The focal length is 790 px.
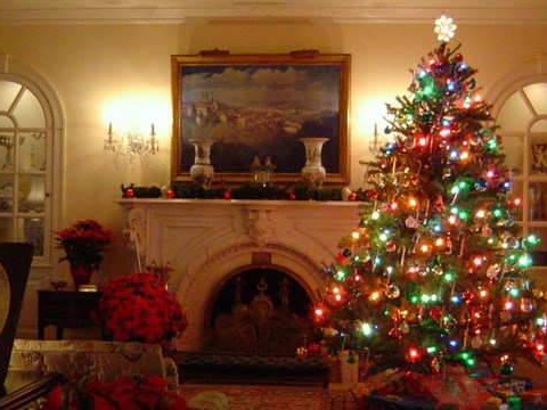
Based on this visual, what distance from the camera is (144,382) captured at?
2.33 metres

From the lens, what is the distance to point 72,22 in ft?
21.9

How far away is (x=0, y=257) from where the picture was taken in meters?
2.24

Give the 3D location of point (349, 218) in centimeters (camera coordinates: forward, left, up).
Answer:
(637, -60, -10)

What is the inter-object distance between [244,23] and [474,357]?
339cm

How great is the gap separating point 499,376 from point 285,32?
326 cm

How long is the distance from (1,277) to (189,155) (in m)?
4.44

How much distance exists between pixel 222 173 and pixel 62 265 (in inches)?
61.8

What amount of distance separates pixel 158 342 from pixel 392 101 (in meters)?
3.07

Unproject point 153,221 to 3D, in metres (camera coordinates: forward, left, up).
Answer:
(6.40, 0.97, -0.13)

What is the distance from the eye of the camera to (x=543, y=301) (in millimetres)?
4857

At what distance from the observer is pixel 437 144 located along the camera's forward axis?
4.89 meters

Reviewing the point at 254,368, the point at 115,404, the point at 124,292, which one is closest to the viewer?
the point at 115,404

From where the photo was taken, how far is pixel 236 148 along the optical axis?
663 centimetres

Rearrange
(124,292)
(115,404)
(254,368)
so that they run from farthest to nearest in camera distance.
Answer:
(254,368)
(124,292)
(115,404)

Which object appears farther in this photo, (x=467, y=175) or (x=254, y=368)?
(x=254, y=368)

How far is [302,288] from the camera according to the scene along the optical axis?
6.58 m

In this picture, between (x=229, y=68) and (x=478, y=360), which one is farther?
(x=229, y=68)

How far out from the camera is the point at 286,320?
21.4 ft

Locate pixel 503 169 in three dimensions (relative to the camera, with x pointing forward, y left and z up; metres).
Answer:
(4.97, -1.42, 0.22)

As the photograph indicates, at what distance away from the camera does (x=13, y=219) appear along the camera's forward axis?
676 centimetres

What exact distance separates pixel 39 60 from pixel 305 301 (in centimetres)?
305

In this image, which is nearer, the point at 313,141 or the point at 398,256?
the point at 398,256
